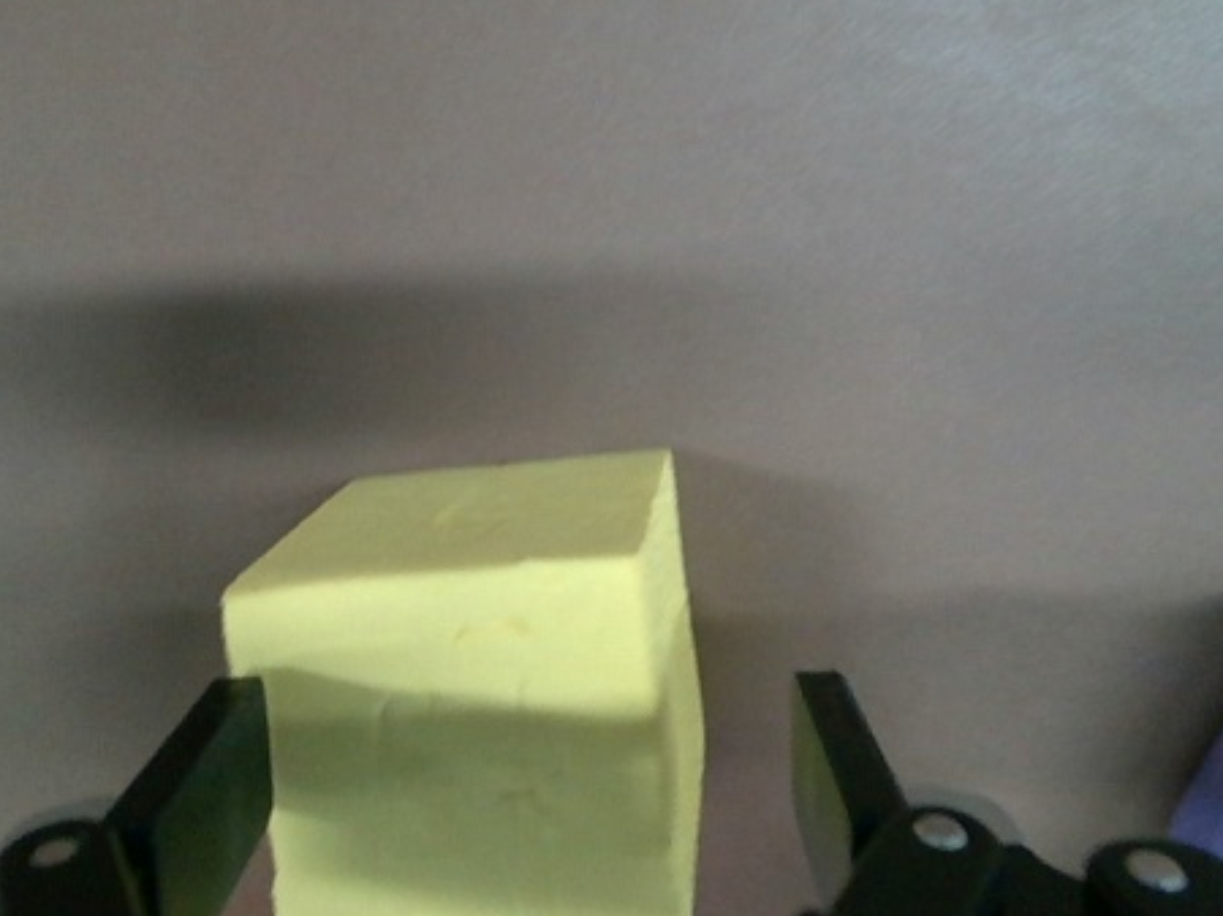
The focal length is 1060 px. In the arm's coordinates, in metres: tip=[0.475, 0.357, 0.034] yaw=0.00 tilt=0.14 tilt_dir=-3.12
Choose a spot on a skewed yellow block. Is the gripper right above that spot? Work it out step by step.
Skewed yellow block: pixel (466, 640)
Spot straight below the gripper: (531, 699)
Error right in the image ≈ -0.005 m
Error up in the image ≈ 0.019 m
Image right, in the arm's axes = (cos(yaw), sin(yaw)) = (cos(0.00), sin(0.00)) = (1.000, 0.000)
Image up, in the arm's axes = (-sin(yaw), cos(yaw)) = (0.000, 1.000)
Move = error right × image right + error up × image up = -0.005 × (1.000, 0.000) + 0.019 × (0.000, 1.000) = (-0.005, 0.019) m
Target = tip + move = (0.475, 0.357) + (-0.005, 0.019) = (0.470, 0.376) m
Distance to move = √((-0.005)² + 0.019²) = 0.01965 m
Lined up (within 0.02 m)? 0.01965 < 0.02, so yes
